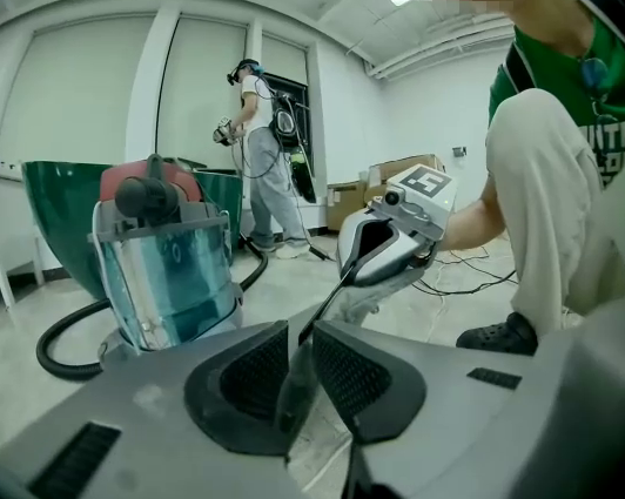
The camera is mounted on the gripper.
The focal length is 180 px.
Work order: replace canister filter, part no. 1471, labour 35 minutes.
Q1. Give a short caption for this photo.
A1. Two people with handheld grippers beside a vacuum

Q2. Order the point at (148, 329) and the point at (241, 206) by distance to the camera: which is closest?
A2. the point at (148, 329)

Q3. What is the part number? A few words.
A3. Part no. 1471

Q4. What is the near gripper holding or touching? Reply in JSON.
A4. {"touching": "a thin, dark, strip-like object"}

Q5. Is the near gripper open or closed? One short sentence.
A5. The gripper is nearly closed.

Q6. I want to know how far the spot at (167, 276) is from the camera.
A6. 0.249 m

